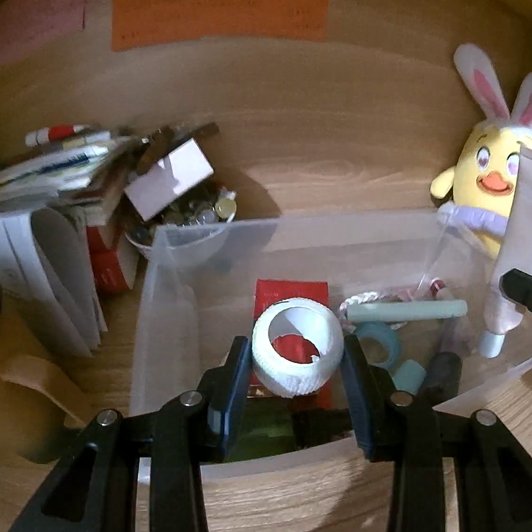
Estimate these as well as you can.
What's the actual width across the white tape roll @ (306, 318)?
About 3.6 cm, judging by the image.
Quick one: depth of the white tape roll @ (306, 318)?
It's roughly 12.4 cm from the lens.
